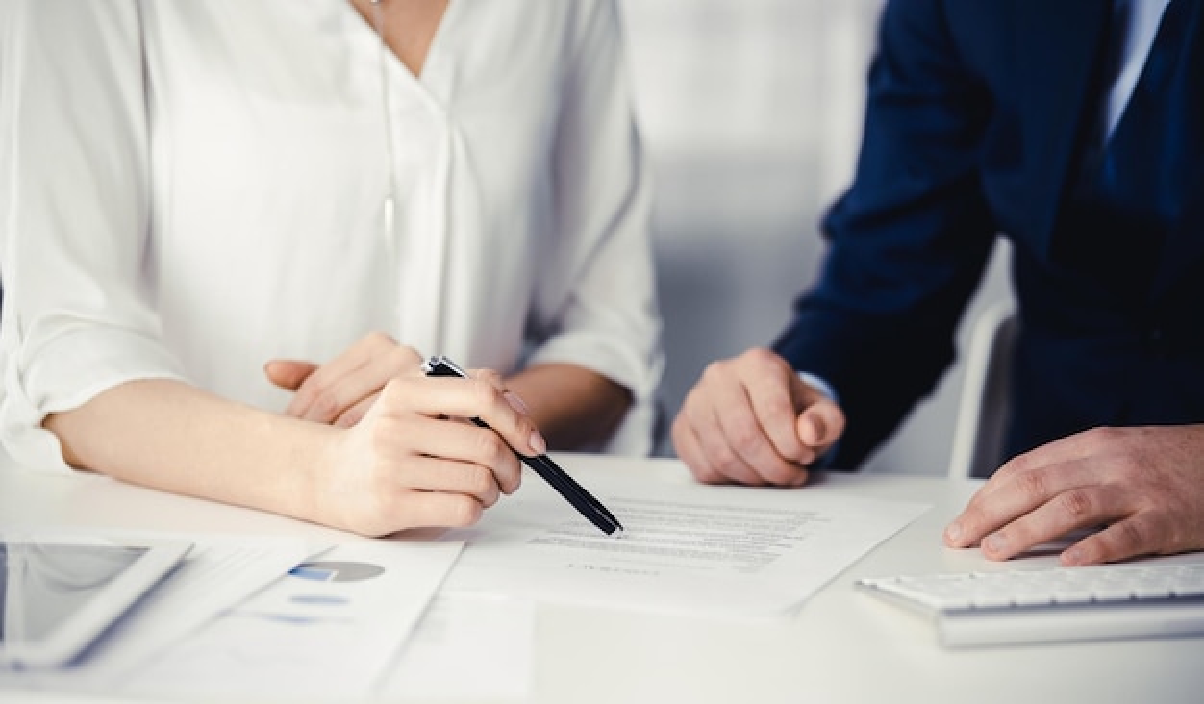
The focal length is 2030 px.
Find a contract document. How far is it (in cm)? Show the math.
Pixel: (676, 545)
Edge pixels: (460, 560), (926, 506)
Apparent size = √((926 − 460)² + (560 − 506)²) = 469 px
Actual size ≈ 25.6 cm
Depth = focal length × actual size ÷ apparent size = 2030 × 25.6 ÷ 469 = 110.8 cm
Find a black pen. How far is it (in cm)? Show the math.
Pixel: (541, 462)
Edge pixels: (429, 358), (618, 535)
Apparent size = √((618 − 429)² + (535 − 358)²) = 259 px
Actual size ≈ 14.4 cm
Depth = focal length × actual size ÷ apparent size = 2030 × 14.4 ÷ 259 = 112.9 cm
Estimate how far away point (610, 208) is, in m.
1.597
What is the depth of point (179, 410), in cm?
123.0
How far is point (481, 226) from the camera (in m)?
1.477
